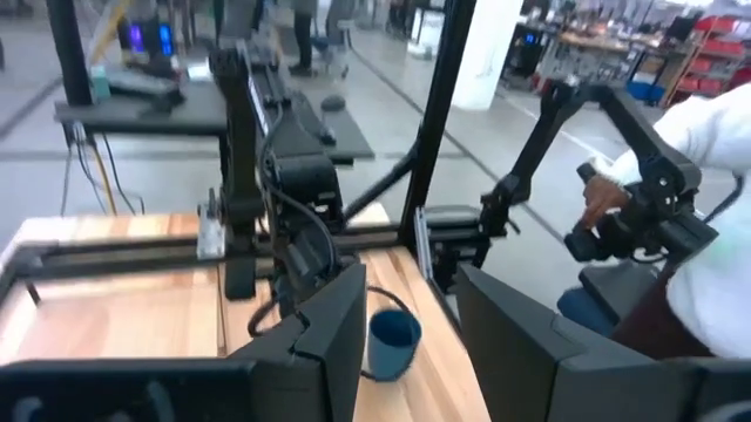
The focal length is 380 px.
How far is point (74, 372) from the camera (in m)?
0.035
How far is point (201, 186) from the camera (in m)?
2.433
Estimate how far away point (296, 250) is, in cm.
39.4
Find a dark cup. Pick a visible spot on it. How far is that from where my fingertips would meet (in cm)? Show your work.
Where the fingertips would meet: pixel (414, 281), depth: about 11.0 cm
Dark cup: pixel (394, 333), depth: about 60.1 cm
Ahead = object depth - fingertip depth = 60.1 - 11.0 = 49.1 cm
Right of the fingertips: about 1.5 cm
Down from the fingertips: about 16.9 cm
Distance = sqrt(ahead^2 + right^2 + down^2) = sqrt(49.1^2 + 1.5^2 + 16.9^2) = 51.9 cm
